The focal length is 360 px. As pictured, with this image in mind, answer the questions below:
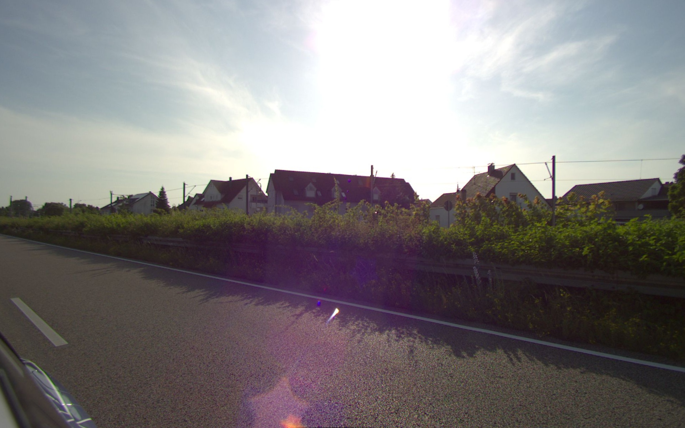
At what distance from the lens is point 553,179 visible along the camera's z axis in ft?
91.0

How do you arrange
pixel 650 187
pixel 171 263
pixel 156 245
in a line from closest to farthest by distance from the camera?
pixel 171 263, pixel 156 245, pixel 650 187

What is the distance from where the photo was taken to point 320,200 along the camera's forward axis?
64.0 metres

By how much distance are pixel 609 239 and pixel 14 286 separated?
38.1 feet

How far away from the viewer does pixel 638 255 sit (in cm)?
438

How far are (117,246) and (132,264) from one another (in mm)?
5244

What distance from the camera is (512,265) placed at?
5.33m

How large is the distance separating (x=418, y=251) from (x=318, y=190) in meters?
60.1

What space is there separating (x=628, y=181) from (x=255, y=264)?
7277cm

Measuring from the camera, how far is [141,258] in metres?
13.1

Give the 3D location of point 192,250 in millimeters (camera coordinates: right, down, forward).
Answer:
(-4809, 1204, 11819)

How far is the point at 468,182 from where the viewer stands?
51.5 metres

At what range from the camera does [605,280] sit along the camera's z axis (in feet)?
15.1

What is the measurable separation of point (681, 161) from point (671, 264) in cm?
3872

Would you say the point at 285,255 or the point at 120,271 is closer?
the point at 285,255

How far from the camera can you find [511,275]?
530cm

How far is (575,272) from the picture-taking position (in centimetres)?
481

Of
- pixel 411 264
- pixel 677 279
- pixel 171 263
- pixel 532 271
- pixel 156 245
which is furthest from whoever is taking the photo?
pixel 156 245

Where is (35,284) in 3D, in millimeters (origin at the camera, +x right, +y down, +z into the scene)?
(-7057, 1639, 8321)

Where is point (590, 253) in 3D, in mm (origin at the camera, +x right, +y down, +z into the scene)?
(3184, 496, 4466)

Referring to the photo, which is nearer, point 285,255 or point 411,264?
point 411,264

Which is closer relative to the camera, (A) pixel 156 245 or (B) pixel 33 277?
(B) pixel 33 277

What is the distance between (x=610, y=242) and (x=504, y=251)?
1296 mm
